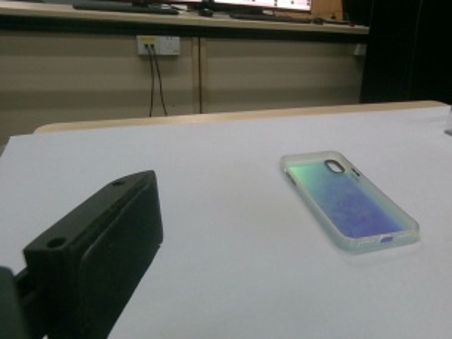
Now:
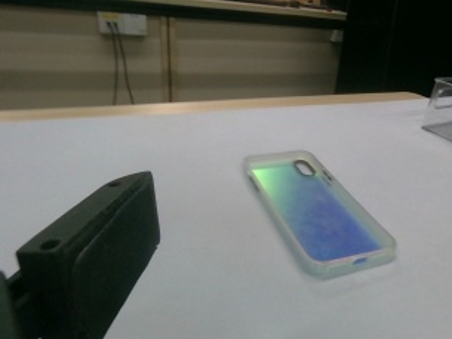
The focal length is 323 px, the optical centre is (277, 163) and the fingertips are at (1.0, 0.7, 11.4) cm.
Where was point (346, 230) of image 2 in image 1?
[373, 216]
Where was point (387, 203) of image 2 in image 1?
[411, 195]
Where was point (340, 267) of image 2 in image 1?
[369, 243]
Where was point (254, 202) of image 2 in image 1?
[290, 193]
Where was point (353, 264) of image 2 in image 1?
[381, 242]
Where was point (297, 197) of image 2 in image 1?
[329, 190]
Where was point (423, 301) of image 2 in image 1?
[444, 273]
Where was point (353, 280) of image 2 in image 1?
[381, 255]
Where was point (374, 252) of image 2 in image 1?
[399, 232]
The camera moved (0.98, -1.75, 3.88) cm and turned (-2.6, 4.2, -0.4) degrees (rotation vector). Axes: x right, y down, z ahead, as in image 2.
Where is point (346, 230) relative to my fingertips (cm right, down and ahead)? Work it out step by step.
In image 1: (373, 216)
Lens distortion: small
Corrected for the turn = (373, 216) rotated by (2.6, -4.2, 0.4) degrees = (347, 201)
Disparity in y = 201 − 230 = -29 px
Pixels from centre = 201 − 163 = 38 px
Depth = (focal length × move down − pixels from centre × move ahead) / disparity = (323 × (-1.75) − 38 × 3.88) / (-29) = (-565.25 − 147.44) / (-29) = -712.69 / (-29) = 24.6 cm
Right of the camera = (x − centre x) × depth / focal length = (346 − 277) × 24.6 / 323 = 5.3 cm
Down from the camera = (y − centre y) × depth / focal length = (230 − 163) × 24.6 / 323 = 5.1 cm
From the fingertips = (right, down, depth) − fingertips = (5.3, 5.1, 24.6) − (1.0, 0.7, 11.4) = (4.3, 4.4, 13.2) cm
Between the fingers? no
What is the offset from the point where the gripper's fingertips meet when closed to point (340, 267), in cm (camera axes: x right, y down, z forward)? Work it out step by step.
In image 1: (369, 243)
Lens distortion: small
Corrected for the turn = (369, 243) rotated by (2.6, -4.2, 0.4) degrees = (343, 227)
Disparity in y = 227 − 267 = -40 px
Pixels from centre = 227 − 163 = 64 px
Depth = (focal length × move down − pixels from centre × move ahead) / disparity = (323 × (-1.75) − 64 × 3.88) / (-40) = (-565.25 − 248.32) / (-40) = -813.57 / (-40) = 20.3 cm
Right of the camera = (x − centre x) × depth / focal length = (340 − 277) × 20.3 / 323 = 4.0 cm
Down from the camera = (y − centre y) × depth / focal length = (267 − 163) × 20.3 / 323 = 6.5 cm
From the fingertips = (right, down, depth) − fingertips = (4.0, 6.5, 20.3) − (1.0, 0.7, 11.4) = (3.0, 5.8, 8.9) cm
Between the fingers? no
